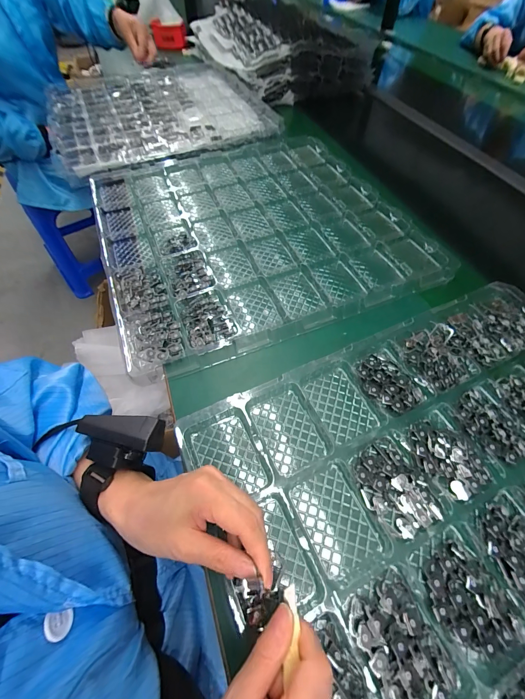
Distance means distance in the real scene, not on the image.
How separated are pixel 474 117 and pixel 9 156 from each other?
6.075 ft

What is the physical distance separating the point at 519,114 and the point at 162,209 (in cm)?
135.3

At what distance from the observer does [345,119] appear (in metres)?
1.03

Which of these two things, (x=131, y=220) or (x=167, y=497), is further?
(x=131, y=220)

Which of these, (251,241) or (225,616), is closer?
(225,616)

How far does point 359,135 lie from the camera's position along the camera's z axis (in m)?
1.31

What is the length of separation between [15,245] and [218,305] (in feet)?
6.13

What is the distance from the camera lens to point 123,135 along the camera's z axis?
0.65 metres

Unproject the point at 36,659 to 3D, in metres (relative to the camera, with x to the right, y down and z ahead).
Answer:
(-0.128, 0.175, 0.161)

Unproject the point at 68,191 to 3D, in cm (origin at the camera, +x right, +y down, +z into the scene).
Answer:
(-64.0, -52.3, 94.4)

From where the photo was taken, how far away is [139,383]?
351 mm

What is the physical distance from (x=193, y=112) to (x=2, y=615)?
930 millimetres

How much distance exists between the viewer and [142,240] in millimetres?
497

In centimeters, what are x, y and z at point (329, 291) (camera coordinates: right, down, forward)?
(10.2, -8.8, 43.2)

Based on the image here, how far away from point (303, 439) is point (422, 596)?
161 millimetres

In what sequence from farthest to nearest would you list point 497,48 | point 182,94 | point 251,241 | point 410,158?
point 410,158, point 497,48, point 182,94, point 251,241

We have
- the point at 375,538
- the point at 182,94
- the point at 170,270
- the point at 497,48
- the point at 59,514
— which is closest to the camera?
the point at 59,514

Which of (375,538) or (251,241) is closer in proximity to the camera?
(375,538)

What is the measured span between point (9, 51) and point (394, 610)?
1.38 m

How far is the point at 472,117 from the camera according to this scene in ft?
4.31

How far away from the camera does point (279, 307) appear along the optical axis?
0.42 meters

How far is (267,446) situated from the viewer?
31.0 cm

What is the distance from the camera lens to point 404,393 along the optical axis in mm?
336
